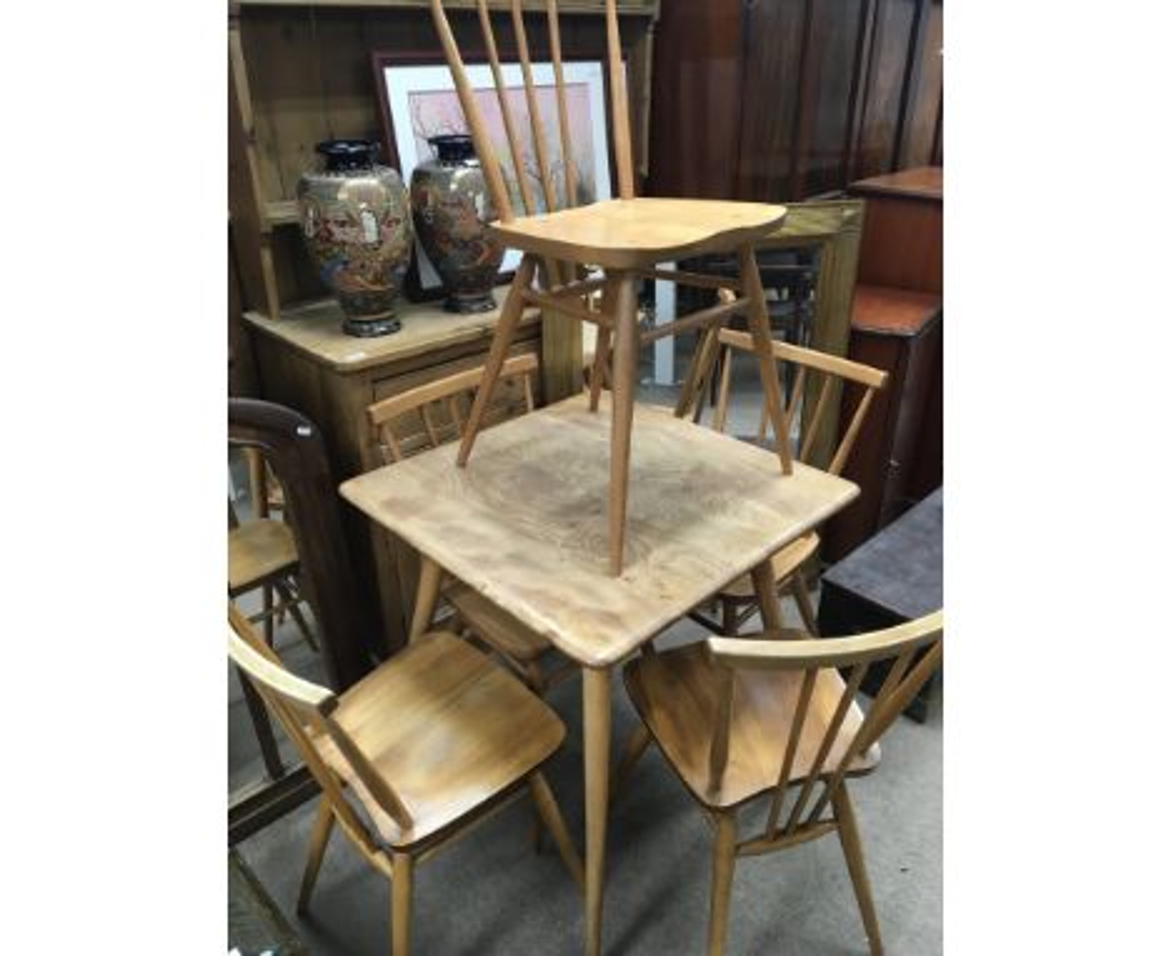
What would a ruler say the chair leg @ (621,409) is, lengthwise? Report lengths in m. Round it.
0.4

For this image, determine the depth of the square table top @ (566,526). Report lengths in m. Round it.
1.6

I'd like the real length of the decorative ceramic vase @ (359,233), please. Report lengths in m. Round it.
0.4

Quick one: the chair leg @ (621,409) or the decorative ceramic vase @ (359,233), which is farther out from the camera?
decorative ceramic vase

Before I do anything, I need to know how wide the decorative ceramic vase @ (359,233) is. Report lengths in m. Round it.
0.2

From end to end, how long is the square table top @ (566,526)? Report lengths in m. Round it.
0.8

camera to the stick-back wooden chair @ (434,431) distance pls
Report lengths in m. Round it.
2.0

